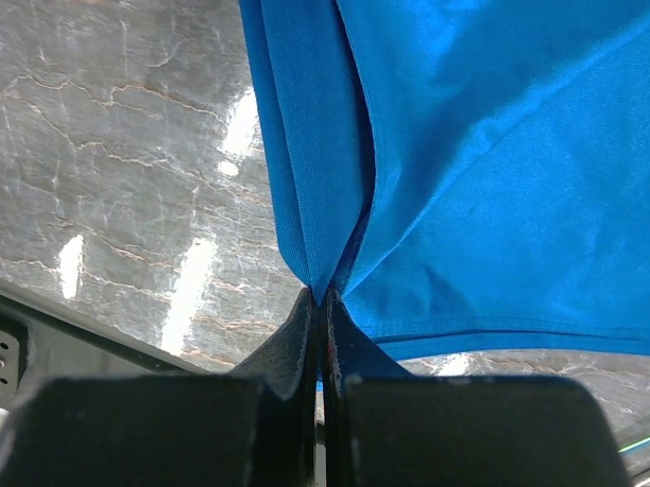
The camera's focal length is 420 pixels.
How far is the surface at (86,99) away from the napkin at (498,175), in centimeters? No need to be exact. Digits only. 18
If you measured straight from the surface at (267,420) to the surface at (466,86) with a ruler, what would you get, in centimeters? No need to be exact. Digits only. 15
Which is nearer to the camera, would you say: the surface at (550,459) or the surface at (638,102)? surface at (550,459)
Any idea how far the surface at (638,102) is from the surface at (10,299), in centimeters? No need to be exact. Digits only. 35
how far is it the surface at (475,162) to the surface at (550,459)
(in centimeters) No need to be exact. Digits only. 15
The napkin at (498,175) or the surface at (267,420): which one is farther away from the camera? napkin at (498,175)
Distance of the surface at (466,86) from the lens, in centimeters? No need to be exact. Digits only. 15
